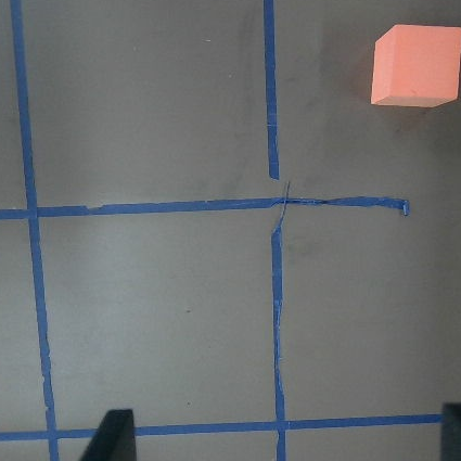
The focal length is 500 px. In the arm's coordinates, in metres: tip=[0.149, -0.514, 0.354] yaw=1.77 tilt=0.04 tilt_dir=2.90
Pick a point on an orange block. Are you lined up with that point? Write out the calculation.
Orange block: pixel (419, 66)
Where the gripper would land: (256, 270)
Offset right in the image ≈ 0.142 m
Offset up in the image ≈ 0.184 m
Image right, in the arm's axes = (cos(yaw), sin(yaw)) = (cos(1.77), sin(1.77)) = (-0.198, 0.980)
Image up, in the arm's axes = (-sin(yaw), cos(yaw)) = (-0.980, -0.198)
Move = offset right × image right + offset up × image up = 0.142 × (-0.198, 0.980) + 0.184 × (-0.980, -0.198) = (-0.208, 0.103) m
New position = tip + move = (0.149, -0.514) + (-0.208, 0.103) = (-0.059, -0.411) m
Length of the move = √((-0.208)² + 0.103²) = 0.232 m
Lined up (within 0.02 m)? 0.232 ≥ 0.02, so no
